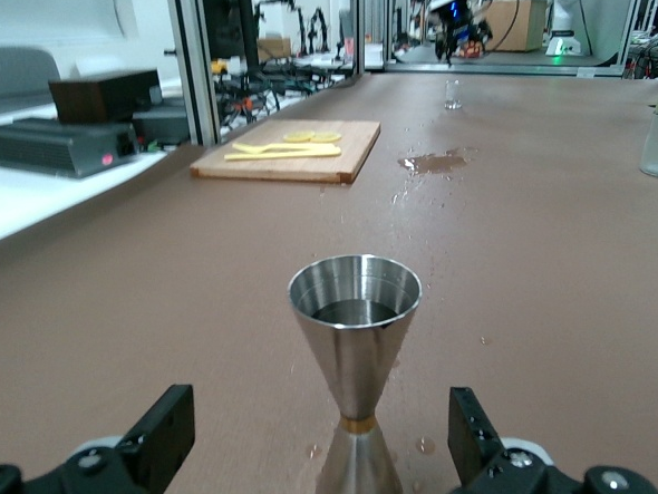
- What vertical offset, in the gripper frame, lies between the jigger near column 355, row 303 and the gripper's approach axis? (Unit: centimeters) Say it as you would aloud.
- up three centimetres
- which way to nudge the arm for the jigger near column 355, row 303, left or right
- right
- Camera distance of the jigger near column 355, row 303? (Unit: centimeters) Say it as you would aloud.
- eighteen centimetres
